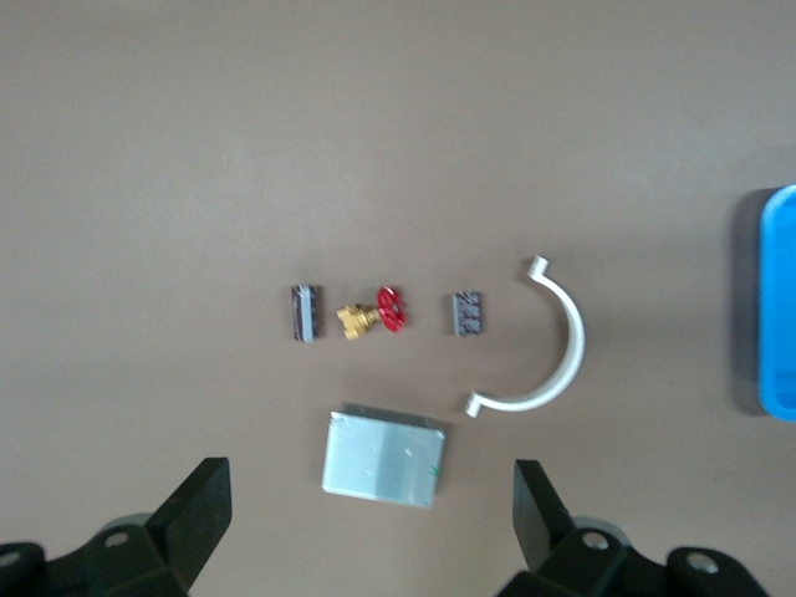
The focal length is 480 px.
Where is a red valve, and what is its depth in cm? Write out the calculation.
Position in the image: (388, 297)
Edges: (391, 287), (391, 331)
Size in pixels = 331 - 287 = 44 px
True size ≈ 4.9 cm
Depth = focal length * true size / size in pixels = 480 * 4.9 / 44 = 53.5 cm
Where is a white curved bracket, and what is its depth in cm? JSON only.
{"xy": [565, 373], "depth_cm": 54.8}
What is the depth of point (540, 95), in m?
0.523
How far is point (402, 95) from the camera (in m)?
0.528
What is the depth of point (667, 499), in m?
0.592
